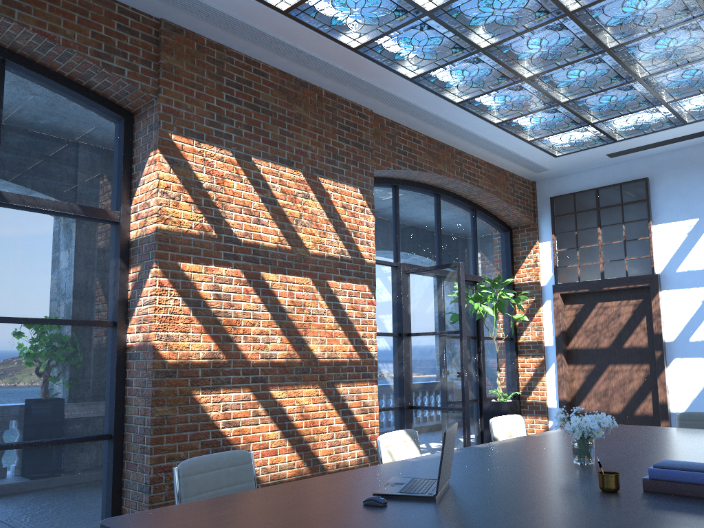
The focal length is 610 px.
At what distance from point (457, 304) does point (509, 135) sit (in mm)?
2141

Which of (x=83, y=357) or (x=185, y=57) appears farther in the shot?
(x=185, y=57)

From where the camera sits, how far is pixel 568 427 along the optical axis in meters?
3.29

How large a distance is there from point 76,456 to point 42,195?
6.15ft

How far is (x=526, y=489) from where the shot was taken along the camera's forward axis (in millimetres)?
2685

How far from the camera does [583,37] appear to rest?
5.03m

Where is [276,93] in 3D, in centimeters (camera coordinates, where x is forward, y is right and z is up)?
(542, -67, 173)

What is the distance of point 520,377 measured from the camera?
29.1 feet

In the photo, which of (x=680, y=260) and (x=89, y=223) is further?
(x=680, y=260)

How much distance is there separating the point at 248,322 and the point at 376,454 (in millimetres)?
1969

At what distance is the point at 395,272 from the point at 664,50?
3451mm

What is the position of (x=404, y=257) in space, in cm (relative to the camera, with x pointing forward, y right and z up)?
(732, 63, 37)

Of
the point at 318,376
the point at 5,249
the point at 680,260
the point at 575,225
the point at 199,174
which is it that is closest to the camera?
the point at 5,249

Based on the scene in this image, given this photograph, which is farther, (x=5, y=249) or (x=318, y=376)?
(x=318, y=376)

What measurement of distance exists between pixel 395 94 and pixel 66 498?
14.8 ft

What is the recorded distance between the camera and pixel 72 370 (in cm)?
438

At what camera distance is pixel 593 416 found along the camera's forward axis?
10.8ft

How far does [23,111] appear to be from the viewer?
4299 mm

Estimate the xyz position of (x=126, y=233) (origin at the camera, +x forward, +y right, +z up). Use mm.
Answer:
(4683, -1736, 422)

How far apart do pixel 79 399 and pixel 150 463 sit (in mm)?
717

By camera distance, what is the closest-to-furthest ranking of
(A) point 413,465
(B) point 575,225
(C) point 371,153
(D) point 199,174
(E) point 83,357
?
(A) point 413,465 < (E) point 83,357 < (D) point 199,174 < (C) point 371,153 < (B) point 575,225

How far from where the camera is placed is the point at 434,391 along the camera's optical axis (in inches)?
268

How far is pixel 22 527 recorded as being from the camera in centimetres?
405
